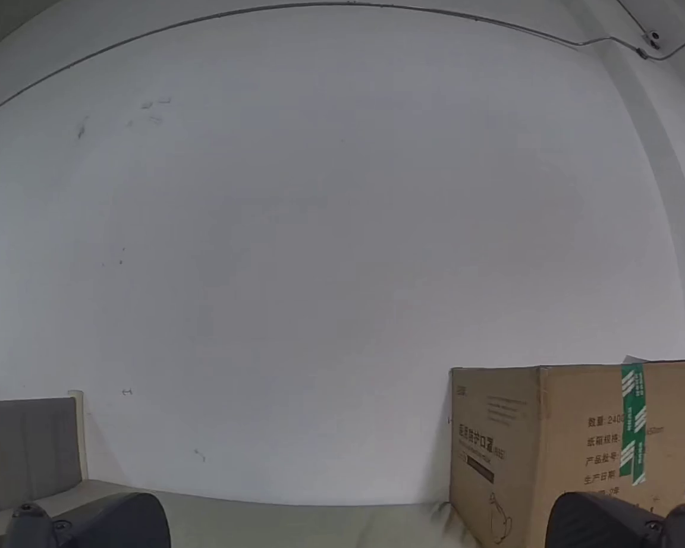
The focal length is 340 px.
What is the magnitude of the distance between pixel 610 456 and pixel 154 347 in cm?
148.7

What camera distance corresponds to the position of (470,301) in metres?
1.22

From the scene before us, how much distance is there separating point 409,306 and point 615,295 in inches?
39.54

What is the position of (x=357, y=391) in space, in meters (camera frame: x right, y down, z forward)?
(0.050, 0.408, 1.126)

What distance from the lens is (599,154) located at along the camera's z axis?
142.1 centimetres

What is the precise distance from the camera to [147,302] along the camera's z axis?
1.23m

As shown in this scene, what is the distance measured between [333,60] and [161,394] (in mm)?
1762

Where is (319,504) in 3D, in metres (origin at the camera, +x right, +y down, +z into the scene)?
(-0.090, 0.810, 1.000)

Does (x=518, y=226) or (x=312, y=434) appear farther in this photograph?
(x=518, y=226)

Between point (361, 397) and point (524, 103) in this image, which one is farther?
point (524, 103)

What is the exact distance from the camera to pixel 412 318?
3.938 feet

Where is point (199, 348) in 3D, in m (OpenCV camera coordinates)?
(-0.541, 0.263, 1.177)

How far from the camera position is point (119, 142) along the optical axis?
1492mm

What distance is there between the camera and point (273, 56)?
1613 mm

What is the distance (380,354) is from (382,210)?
0.56 metres

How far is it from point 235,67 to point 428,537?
2.23m

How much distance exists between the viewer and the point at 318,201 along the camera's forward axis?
1.34 meters

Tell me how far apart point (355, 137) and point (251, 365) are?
40.87 inches

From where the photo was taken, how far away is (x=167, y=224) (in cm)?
133.0

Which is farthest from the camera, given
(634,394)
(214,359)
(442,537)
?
(214,359)

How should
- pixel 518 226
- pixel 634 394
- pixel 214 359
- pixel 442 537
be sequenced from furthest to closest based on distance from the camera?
pixel 518 226, pixel 214 359, pixel 442 537, pixel 634 394

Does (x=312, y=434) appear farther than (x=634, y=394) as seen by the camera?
Yes

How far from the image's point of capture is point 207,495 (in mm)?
1007
